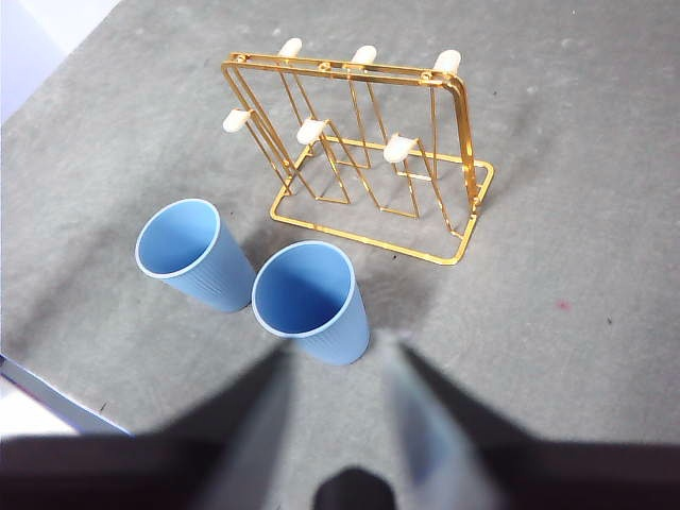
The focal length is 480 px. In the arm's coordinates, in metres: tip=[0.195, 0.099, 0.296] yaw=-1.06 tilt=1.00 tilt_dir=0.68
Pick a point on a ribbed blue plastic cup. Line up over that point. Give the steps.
Ribbed blue plastic cup: at (308, 302)
Where the gripper would land: (438, 500)
Offset right in the picture ≈ -0.096 m
Offset up in the picture ≈ 0.154 m
Picture right, in the arm's axes = (cos(yaw), sin(yaw)) = (cos(-1.06), sin(-1.06)) = (0.489, -0.872)
Picture up, in the arm's axes = (-sin(yaw), cos(yaw)) = (0.872, 0.489)
Move = offset right × picture right + offset up × picture up = -0.096 × (0.489, -0.872) + 0.154 × (0.872, 0.489) = (0.087, 0.159) m
Goal = tip + move = (0.195, 0.099) + (0.087, 0.159) = (0.282, 0.258) m
Distance to move = √(0.087² + 0.159²) = 0.181 m
Already lined up (within 0.02 m)? 0.181 ≥ 0.02, so no
